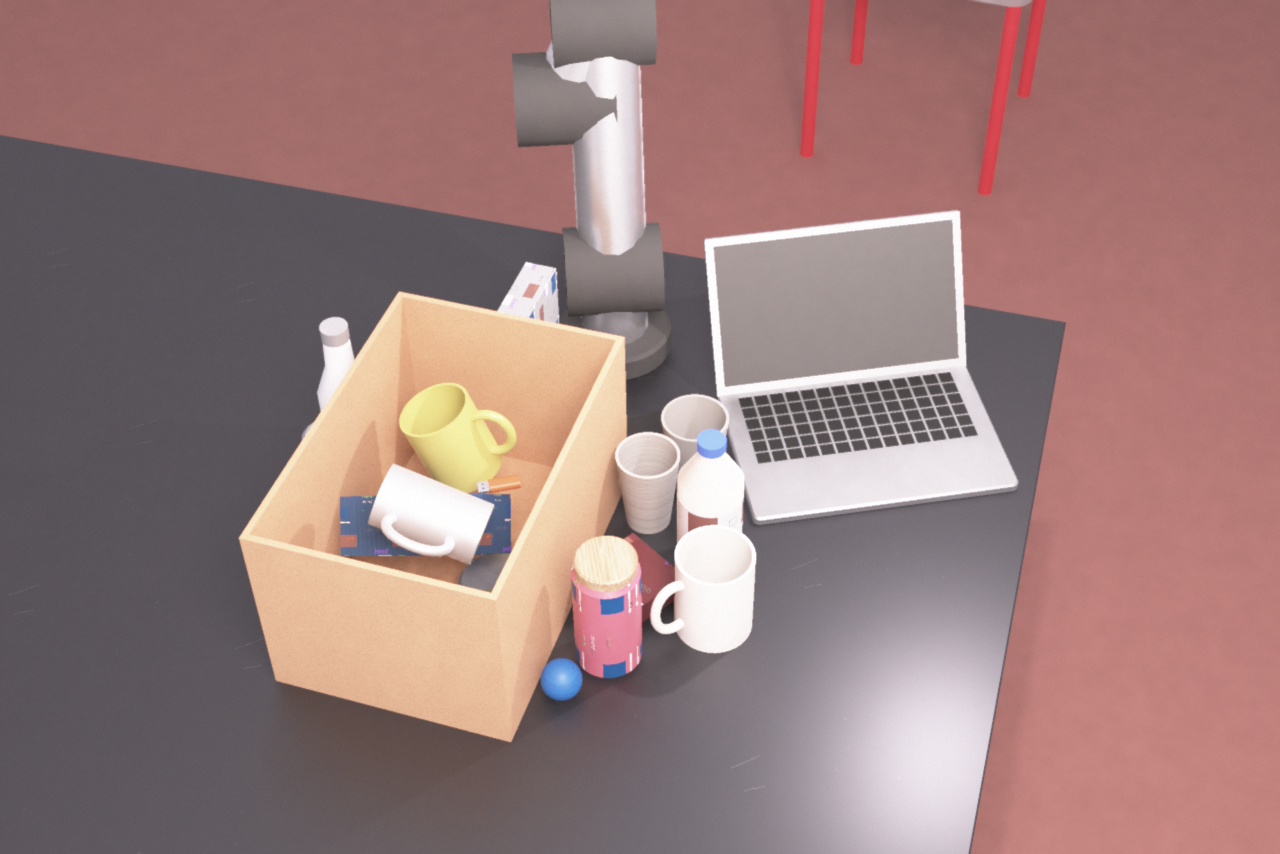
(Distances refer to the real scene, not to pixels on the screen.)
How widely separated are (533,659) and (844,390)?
0.557m

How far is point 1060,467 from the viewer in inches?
115.70

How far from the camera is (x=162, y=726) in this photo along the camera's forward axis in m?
1.733

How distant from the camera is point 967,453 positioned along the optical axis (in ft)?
6.505

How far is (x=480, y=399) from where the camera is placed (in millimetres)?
1946

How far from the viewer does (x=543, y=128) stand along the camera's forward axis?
193.9 centimetres

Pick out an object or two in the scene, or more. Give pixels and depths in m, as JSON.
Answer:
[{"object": "mug", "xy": [429, 516], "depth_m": 1.690}, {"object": "plug", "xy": [499, 484], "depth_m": 1.795}]

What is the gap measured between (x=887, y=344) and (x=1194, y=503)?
1.048 m

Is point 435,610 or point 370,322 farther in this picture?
point 370,322

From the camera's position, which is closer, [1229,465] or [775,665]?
[775,665]

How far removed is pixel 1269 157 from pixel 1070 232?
0.523 metres

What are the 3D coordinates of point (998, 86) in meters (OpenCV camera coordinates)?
(0.695, -0.660, 3.317)

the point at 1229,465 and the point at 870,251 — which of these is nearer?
the point at 870,251

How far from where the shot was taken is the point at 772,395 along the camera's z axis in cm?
205.5

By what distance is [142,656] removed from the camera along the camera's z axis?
1.798m

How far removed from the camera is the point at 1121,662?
2.637 m

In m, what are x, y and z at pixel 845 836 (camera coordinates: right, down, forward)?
(0.196, 0.391, 1.633)

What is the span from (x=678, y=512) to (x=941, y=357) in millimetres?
461
